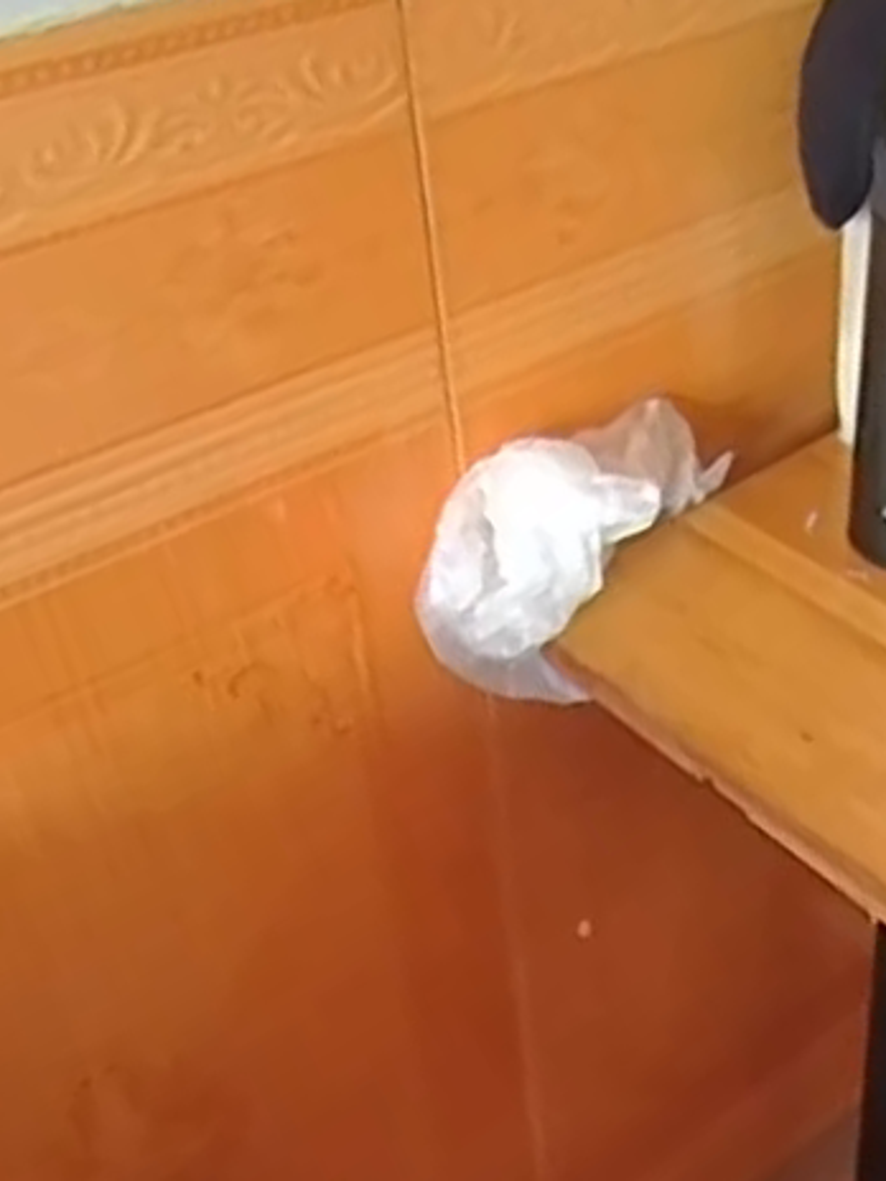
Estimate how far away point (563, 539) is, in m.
0.652
